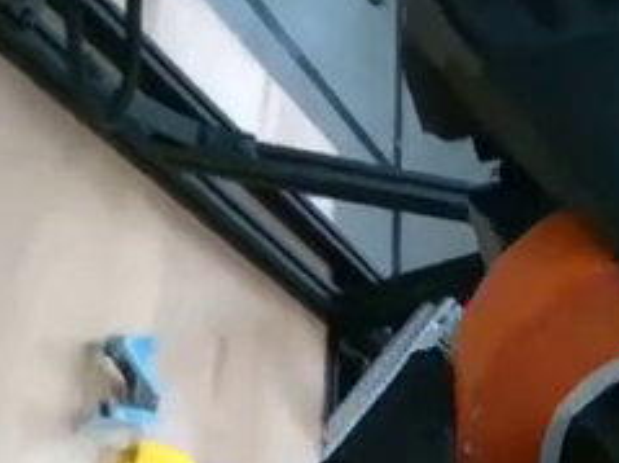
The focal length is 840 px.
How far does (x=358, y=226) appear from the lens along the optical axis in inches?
26.82

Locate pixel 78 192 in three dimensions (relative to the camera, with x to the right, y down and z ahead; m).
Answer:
(-0.120, -0.021, 0.464)

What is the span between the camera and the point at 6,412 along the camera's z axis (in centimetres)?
39.0

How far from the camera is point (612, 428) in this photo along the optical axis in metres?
0.080

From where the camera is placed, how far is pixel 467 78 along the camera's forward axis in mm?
97

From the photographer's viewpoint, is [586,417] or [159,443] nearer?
[586,417]

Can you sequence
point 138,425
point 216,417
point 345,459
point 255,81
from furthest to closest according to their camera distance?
point 255,81 > point 216,417 > point 138,425 > point 345,459

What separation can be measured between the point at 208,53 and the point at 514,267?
0.505 metres

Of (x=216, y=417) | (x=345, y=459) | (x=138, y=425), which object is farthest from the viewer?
(x=216, y=417)

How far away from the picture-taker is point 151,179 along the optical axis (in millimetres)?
520

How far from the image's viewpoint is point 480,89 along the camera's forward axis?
9.4 cm

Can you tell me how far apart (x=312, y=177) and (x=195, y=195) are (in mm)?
76

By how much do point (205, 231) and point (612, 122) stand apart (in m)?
0.477

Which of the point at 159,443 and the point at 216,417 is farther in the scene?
the point at 216,417

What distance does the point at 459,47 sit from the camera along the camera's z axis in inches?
3.84

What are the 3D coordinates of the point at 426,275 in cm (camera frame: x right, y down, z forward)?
(8.8, 3.3, 61.8)

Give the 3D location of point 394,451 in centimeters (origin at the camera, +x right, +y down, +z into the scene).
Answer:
(0.8, 2.0, 7.6)

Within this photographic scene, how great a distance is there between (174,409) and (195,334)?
0.051 m

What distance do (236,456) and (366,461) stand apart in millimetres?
459

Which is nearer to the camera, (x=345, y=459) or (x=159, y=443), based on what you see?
(x=345, y=459)

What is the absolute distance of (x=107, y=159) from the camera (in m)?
0.491

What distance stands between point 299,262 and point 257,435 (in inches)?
5.19

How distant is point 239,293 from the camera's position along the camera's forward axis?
0.565m
